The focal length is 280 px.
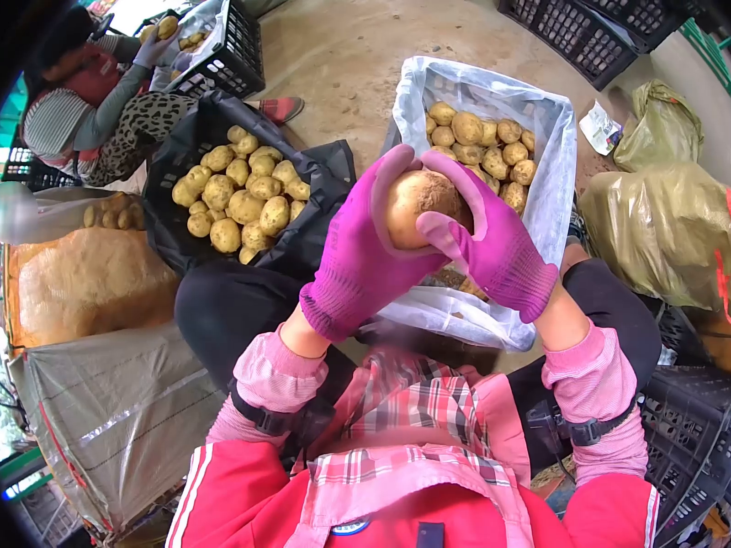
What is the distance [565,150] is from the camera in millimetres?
372

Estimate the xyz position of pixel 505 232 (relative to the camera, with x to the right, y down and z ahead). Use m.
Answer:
(0.107, -0.034, 0.195)

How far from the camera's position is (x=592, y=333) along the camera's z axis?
0.595 feet

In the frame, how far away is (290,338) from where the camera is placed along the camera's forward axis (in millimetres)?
244

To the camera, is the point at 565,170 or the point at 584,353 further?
the point at 565,170

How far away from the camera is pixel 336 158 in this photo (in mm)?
486

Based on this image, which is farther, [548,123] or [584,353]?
[548,123]

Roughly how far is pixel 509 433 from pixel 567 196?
0.393 m

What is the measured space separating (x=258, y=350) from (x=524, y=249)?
264 millimetres

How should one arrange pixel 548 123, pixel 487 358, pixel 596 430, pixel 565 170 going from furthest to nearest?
pixel 487 358 → pixel 548 123 → pixel 565 170 → pixel 596 430

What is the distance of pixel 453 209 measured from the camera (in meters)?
0.216

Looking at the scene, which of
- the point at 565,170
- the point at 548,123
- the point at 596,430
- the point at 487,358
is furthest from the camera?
the point at 487,358

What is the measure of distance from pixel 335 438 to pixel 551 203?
1.718 ft

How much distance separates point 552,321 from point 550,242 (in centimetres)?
26.5

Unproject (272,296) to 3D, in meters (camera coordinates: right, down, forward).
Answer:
(-0.119, 0.027, 0.344)

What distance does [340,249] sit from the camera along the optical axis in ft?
0.718

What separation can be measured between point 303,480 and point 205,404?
1.032 ft

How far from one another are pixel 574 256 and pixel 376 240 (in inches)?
18.67

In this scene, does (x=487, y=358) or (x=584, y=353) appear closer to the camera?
(x=584, y=353)

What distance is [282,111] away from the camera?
72.5 cm

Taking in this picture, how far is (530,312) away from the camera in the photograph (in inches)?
7.60

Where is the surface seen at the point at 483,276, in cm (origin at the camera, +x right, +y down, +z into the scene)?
(8.7, 0.1, 19.5)

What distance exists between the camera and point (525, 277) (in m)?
0.188
